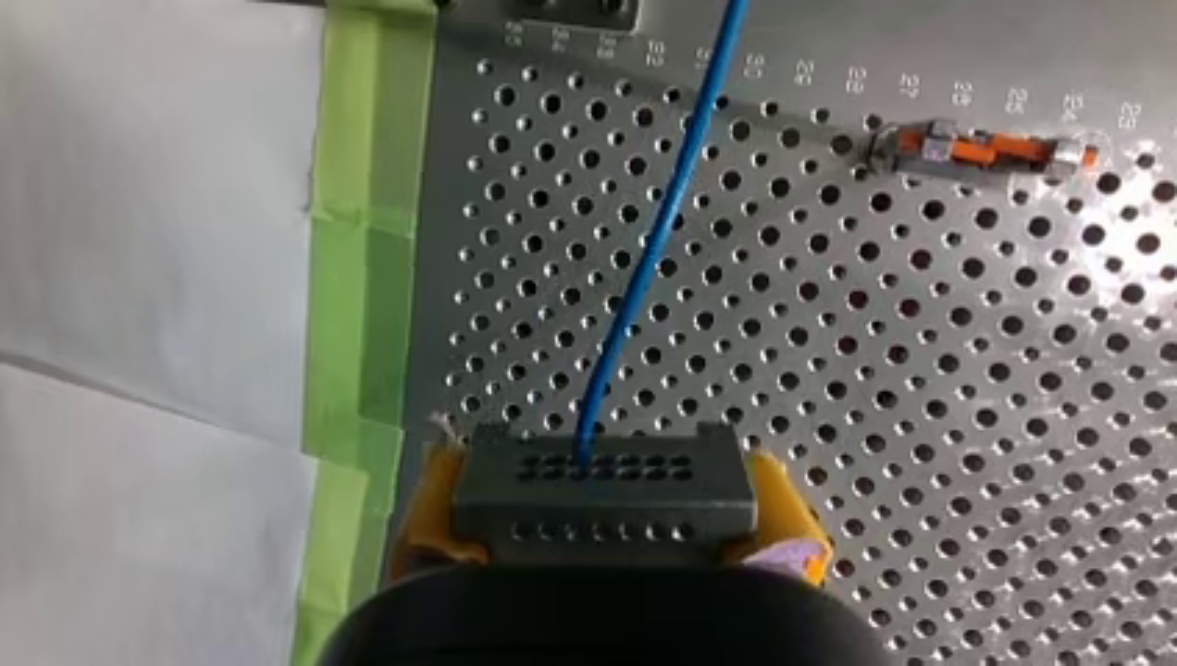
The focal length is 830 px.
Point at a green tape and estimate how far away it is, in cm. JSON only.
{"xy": [378, 45], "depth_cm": 36.1}
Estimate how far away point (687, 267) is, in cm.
35.7
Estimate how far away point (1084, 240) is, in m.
0.33
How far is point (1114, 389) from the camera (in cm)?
33.5
